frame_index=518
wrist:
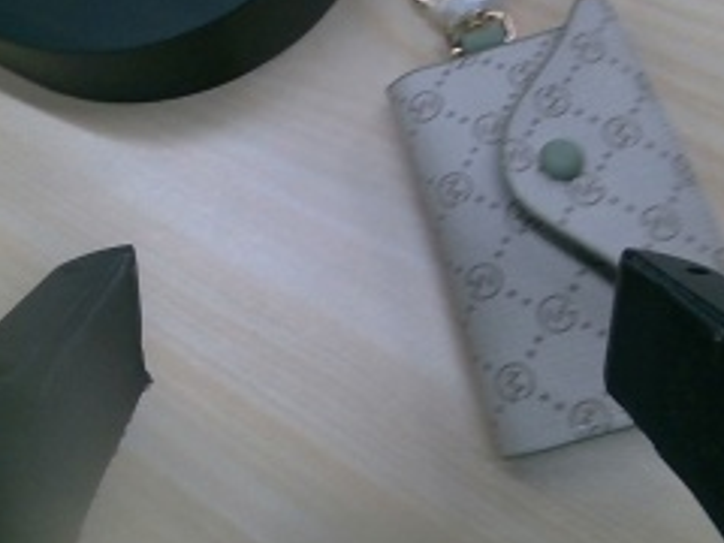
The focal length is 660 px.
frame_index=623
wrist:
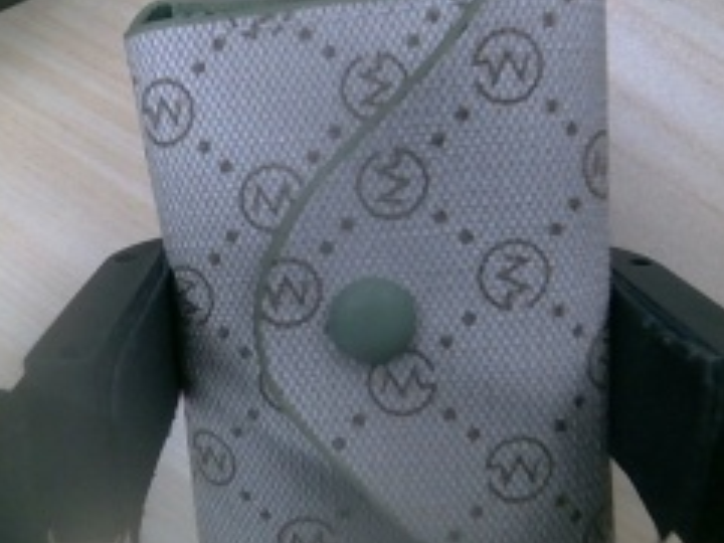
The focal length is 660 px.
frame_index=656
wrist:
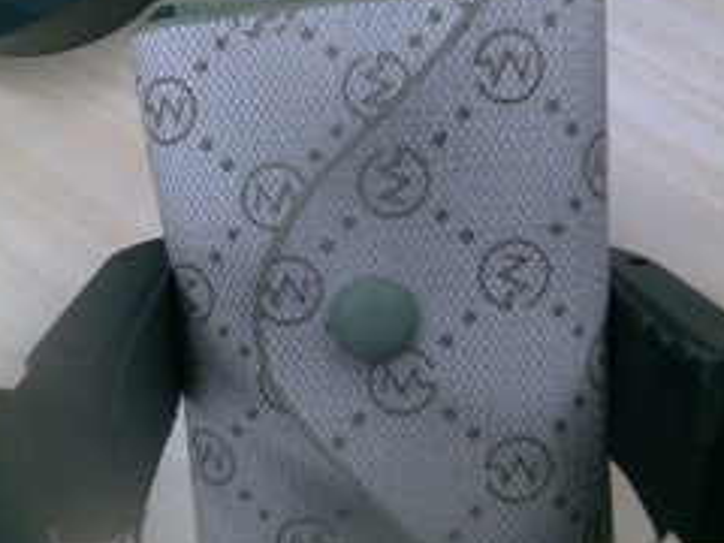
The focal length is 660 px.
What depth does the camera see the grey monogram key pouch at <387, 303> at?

7.7cm.

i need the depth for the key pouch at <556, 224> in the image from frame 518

15.3cm.

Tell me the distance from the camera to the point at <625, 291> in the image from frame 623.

8.5cm.

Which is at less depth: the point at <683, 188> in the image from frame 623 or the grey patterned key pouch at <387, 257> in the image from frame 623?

The grey patterned key pouch at <387, 257> in the image from frame 623.

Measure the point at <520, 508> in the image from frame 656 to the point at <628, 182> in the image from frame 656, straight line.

11.3cm.

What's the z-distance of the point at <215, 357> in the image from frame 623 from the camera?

8.3cm.

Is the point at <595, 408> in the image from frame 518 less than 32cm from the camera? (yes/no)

Yes.

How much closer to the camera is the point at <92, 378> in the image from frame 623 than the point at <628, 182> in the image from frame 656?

10.6cm.

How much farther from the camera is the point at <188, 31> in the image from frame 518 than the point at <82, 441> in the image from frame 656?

10.4cm.

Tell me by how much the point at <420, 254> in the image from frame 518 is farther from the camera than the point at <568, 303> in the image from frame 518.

2.7cm.

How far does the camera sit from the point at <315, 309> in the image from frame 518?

18.0cm.

